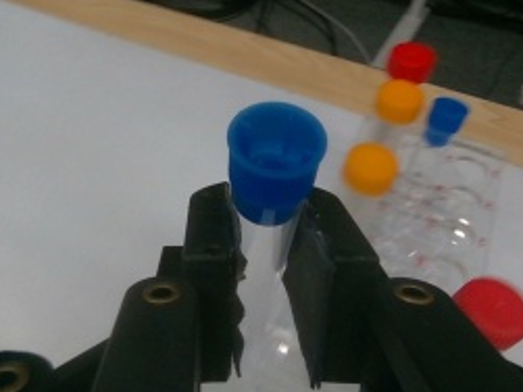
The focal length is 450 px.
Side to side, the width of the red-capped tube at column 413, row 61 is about 0.020 metres.
